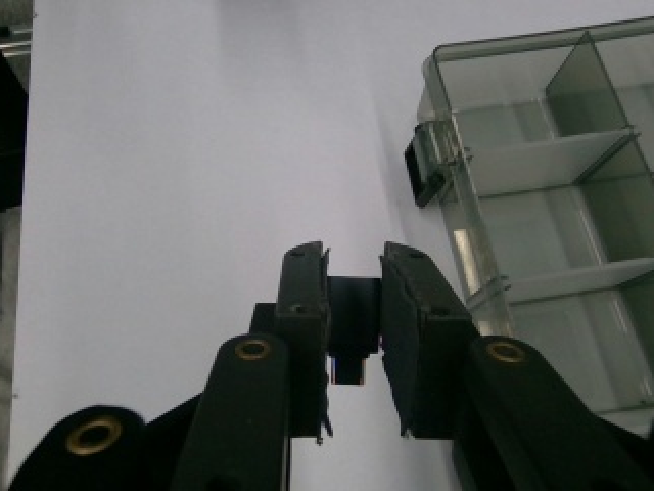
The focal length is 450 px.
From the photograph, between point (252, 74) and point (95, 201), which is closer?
point (95, 201)

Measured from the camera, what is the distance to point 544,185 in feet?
0.65

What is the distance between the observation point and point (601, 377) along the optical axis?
17.6 centimetres

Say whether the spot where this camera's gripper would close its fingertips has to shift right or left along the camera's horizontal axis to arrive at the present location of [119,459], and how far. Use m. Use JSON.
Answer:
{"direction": "left", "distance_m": 0.028}

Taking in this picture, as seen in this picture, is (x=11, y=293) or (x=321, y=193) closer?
(x=321, y=193)

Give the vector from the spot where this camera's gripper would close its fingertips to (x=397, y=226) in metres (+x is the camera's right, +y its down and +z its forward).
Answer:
(0.027, -0.015, 0.085)

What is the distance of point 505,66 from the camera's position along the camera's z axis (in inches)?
7.44

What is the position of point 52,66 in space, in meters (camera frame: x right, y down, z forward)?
(-0.145, -0.094, 0.226)

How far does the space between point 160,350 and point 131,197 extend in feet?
0.24

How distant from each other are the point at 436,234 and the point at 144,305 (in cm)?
13.0

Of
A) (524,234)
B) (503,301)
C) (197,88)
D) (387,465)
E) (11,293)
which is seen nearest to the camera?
(503,301)

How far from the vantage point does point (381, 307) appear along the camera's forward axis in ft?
0.30

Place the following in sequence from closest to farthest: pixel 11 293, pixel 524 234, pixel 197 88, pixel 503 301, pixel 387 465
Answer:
pixel 503 301 → pixel 387 465 → pixel 524 234 → pixel 197 88 → pixel 11 293

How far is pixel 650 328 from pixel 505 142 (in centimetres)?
9.7

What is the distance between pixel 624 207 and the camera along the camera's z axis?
0.18 meters

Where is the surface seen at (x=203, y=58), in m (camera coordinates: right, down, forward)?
(-0.064, -0.097, 0.228)

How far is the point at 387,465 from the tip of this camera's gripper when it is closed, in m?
0.09

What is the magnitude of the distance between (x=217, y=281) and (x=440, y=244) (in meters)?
0.10

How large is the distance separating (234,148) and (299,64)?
0.189 feet

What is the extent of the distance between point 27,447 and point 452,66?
227 mm

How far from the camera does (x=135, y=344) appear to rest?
0.18 metres

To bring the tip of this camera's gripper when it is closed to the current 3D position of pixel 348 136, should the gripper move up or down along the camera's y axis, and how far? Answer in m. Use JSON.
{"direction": "up", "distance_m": 0.059}

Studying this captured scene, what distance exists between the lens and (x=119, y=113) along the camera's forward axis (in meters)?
0.22

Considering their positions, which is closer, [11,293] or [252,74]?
[252,74]

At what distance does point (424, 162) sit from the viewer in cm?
18.0

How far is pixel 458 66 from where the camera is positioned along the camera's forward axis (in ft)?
0.60

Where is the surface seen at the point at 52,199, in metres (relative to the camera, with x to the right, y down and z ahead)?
(-0.129, -0.022, 0.201)
